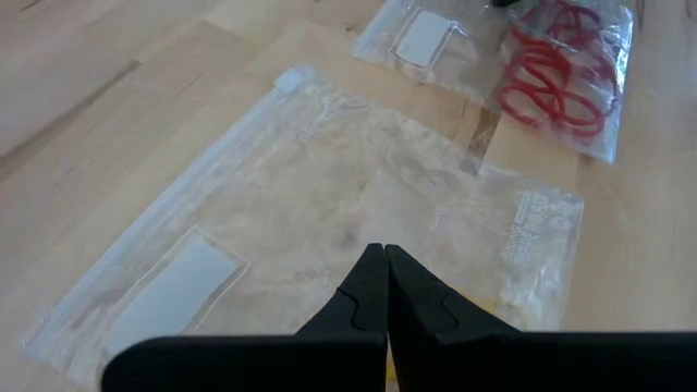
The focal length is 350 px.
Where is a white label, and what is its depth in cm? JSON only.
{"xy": [422, 41], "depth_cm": 22.2}
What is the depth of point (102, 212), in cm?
13.4
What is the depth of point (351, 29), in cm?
21.6
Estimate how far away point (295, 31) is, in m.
0.21
